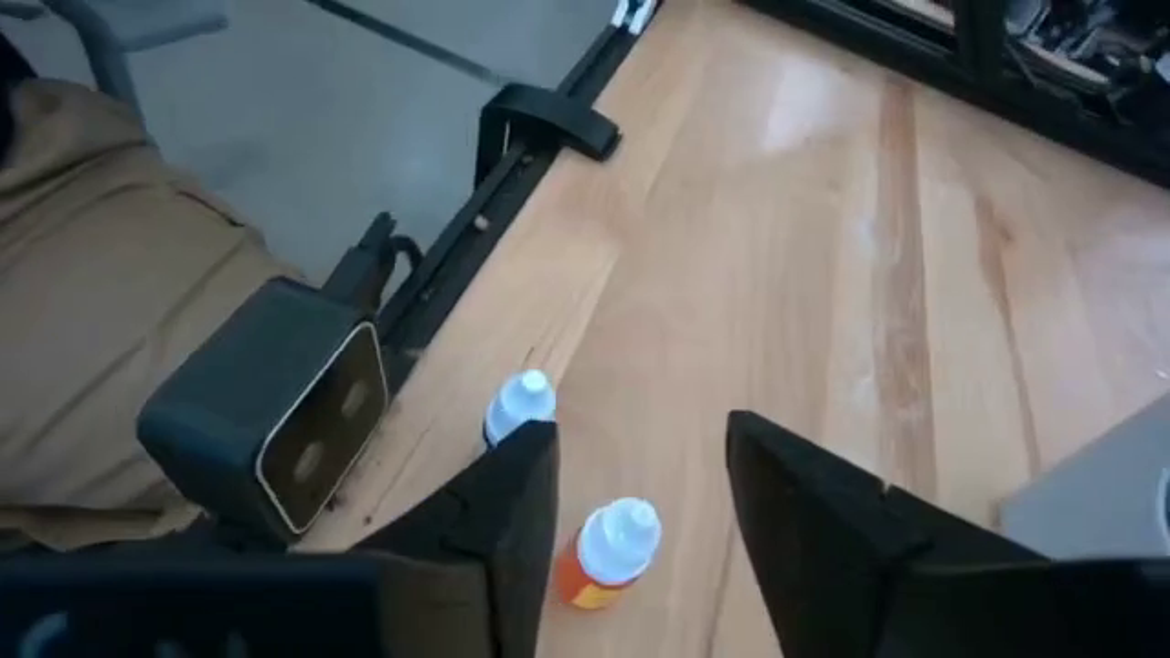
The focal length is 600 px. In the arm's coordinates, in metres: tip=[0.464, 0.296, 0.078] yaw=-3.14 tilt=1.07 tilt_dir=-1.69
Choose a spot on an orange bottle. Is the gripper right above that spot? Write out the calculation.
Orange bottle: at (609, 549)
Spot straight below the gripper: (600, 509)
Gap right in the image ≈ 0.003 m
Gap up in the image ≈ -0.008 m
Image right, in the arm's axes = (cos(yaw), sin(yaw)) = (cos(-3.14), sin(-3.14)) = (-1.000, -0.002)
Image up, in the arm's axes = (-sin(yaw), cos(yaw)) = (0.002, -1.000)
Move = gap right × image right + gap up × image up = 0.003 × (-1.000, -0.002) + (-0.008) × (0.002, -1.000) = (-0.003, 0.008) m
Target = tip + move = (0.464, 0.296) + (-0.003, 0.008) = (0.461, 0.304) m
Length of the move = √((-0.003)² + 0.008²) = 0.009 m
Lined up (within 0.02 m)? 0.009 < 0.02, so yes
